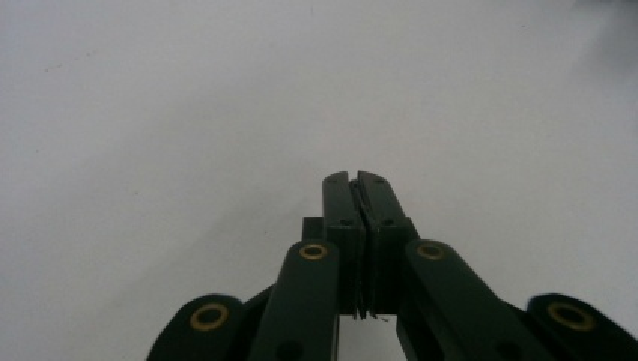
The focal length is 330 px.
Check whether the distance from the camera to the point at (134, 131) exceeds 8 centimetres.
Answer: yep
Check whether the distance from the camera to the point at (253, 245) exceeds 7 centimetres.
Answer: yep
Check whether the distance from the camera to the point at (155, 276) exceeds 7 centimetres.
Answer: yep
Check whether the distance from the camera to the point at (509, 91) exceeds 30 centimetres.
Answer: nope
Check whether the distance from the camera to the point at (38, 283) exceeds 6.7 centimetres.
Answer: yep
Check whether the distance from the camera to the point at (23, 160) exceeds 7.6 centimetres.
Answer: yep
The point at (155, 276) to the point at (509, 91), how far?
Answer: ~20.4 centimetres
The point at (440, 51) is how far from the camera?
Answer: ~19.6 centimetres
